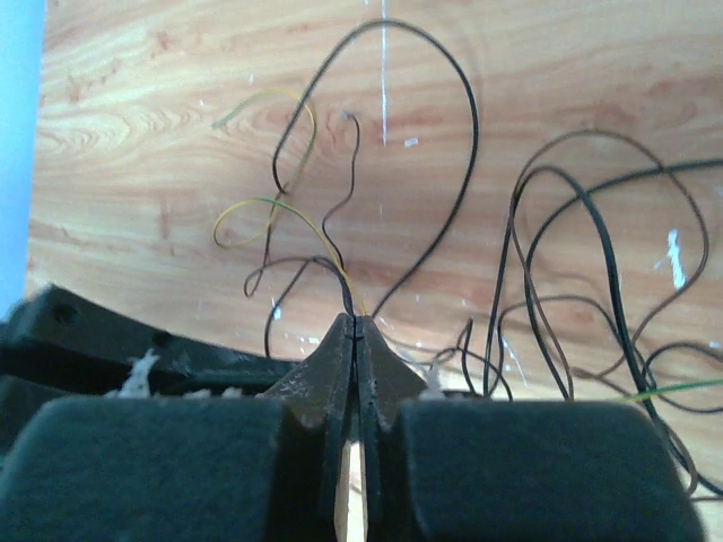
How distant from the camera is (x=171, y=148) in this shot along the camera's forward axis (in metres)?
0.421

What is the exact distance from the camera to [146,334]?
15.4 centimetres

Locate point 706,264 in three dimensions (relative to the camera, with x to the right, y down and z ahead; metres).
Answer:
(0.156, -0.002, 0.195)

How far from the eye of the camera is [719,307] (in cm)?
19.2

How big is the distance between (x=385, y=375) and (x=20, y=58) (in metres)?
0.763

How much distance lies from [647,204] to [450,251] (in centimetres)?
10.2

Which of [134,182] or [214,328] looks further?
[134,182]

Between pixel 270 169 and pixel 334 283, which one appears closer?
pixel 334 283

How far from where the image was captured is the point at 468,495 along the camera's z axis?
1.17 inches

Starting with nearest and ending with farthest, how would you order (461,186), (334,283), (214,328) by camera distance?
(461,186) → (334,283) → (214,328)

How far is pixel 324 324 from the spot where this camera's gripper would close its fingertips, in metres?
0.166

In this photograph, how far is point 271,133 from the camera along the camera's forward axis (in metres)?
0.346

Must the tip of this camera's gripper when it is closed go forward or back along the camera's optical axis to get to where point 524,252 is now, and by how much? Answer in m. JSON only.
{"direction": "forward", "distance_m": 0.090}

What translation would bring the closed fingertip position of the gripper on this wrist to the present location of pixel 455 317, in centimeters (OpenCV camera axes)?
(6.4, 1.0, 11.0)

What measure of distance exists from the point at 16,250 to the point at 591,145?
2.391 ft

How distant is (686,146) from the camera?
200 mm

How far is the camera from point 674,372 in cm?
20.0

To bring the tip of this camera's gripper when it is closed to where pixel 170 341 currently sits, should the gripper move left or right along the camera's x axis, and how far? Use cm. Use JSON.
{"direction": "left", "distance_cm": 6.1}

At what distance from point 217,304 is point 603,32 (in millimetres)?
328

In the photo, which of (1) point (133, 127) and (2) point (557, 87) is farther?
(1) point (133, 127)

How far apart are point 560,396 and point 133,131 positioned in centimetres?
46.3

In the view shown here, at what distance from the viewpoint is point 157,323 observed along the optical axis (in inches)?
16.78

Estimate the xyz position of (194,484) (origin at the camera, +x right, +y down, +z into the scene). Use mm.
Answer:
(-11, 15, 30)

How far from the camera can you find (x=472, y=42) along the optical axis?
0.257 m

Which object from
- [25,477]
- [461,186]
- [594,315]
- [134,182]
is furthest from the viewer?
[134,182]

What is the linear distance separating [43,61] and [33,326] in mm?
628

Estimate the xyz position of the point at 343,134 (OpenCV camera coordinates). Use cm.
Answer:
(-1.0, -9.3, 30.7)
